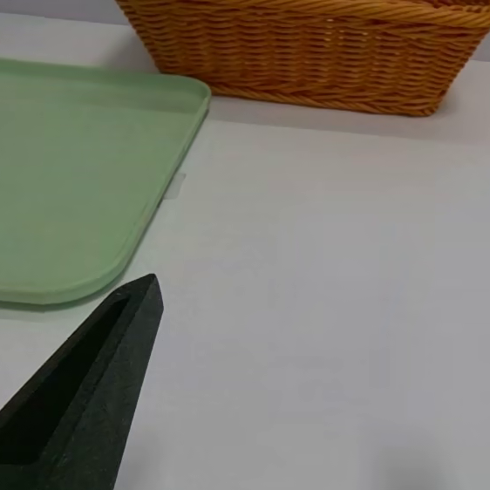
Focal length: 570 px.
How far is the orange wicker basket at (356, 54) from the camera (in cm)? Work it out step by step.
Actual span: about 23.5 cm
Edges: (153, 57), (468, 57)
Apparent span = 468 - 153 = 315 px
Distance = focal length * actual span / apparent span = 570 * 23.5 / 315 = 42.5 cm
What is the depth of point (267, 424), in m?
0.220
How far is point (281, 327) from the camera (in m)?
0.260
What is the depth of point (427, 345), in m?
0.260
